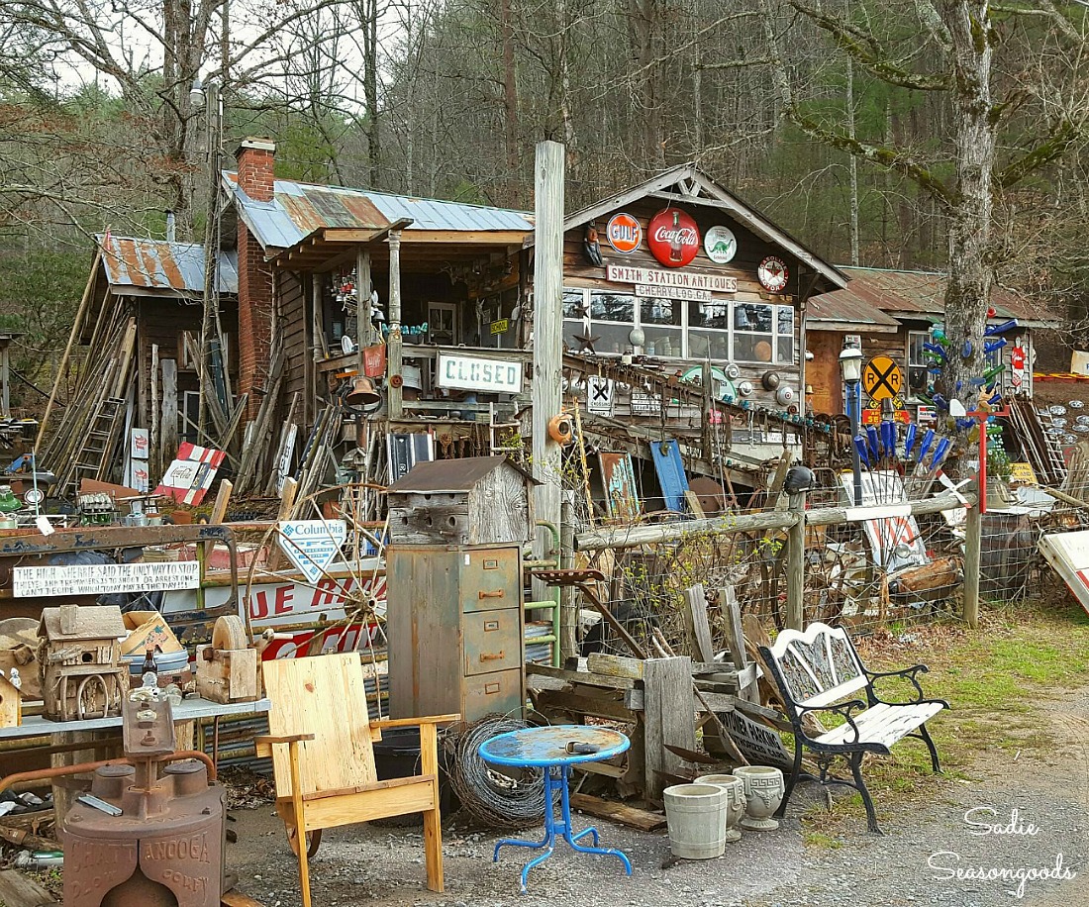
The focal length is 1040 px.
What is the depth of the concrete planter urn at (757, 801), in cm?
565.6
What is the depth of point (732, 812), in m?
5.500
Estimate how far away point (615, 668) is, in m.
6.559
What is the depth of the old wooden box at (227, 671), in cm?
493.4
